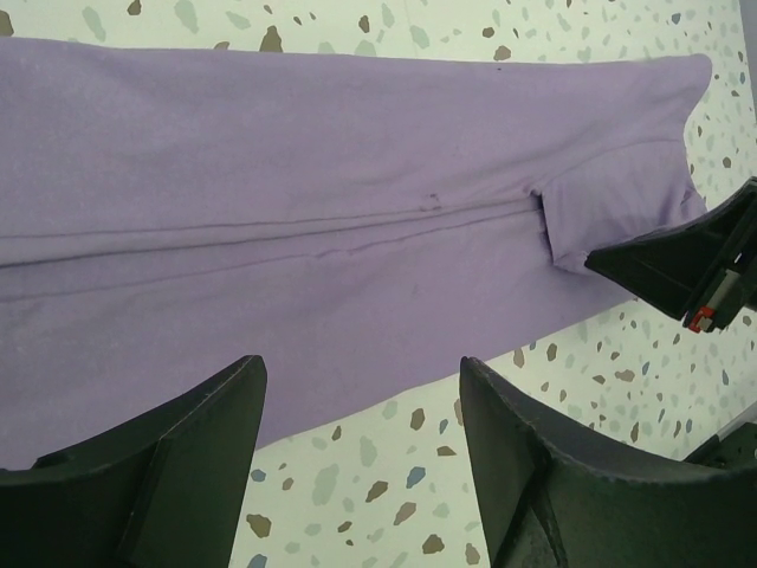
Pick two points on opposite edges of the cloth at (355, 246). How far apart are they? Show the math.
Actual size ≈ 24.5 cm
Opposite edges: (355, 57), (355, 411)
Size in pixels = 411 - 57 = 354 px
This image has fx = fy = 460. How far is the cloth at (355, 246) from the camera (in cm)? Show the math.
Distance = focal length × actual size / size in pixels = 460 × 24.5 / 354 = 31.8 cm
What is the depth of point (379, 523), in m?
0.324
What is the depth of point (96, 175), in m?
0.246
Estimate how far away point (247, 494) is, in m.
0.282
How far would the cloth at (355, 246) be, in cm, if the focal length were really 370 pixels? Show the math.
Distance = focal length × actual size / size in pixels = 370 × 24.5 / 354 = 25.6 cm
